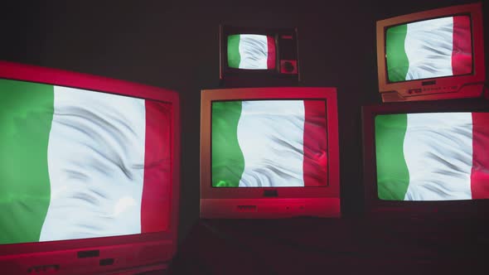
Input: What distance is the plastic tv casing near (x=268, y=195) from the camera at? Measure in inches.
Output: 47.6 inches.
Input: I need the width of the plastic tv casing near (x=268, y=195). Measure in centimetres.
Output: 48.0 centimetres.
